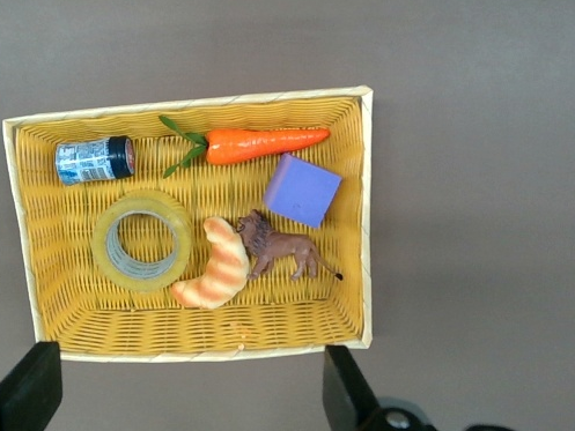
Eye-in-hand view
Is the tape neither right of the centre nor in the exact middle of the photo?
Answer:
yes
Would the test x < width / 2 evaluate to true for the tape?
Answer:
yes
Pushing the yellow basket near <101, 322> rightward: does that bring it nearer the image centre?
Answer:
yes
